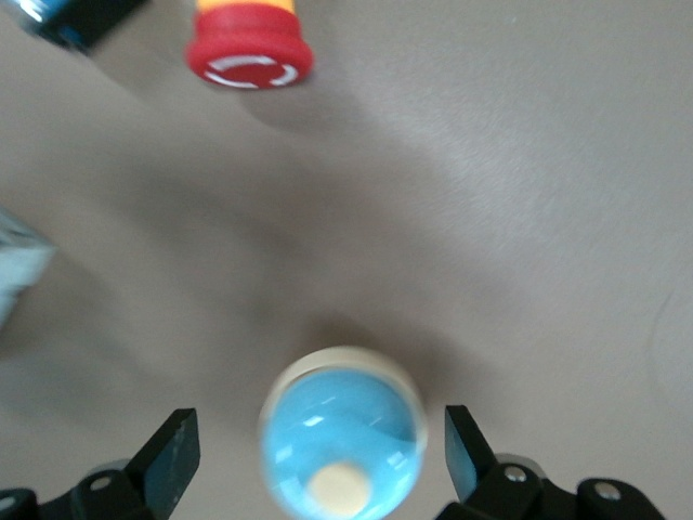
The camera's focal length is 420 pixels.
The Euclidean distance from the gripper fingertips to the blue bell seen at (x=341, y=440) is 3.1 cm.
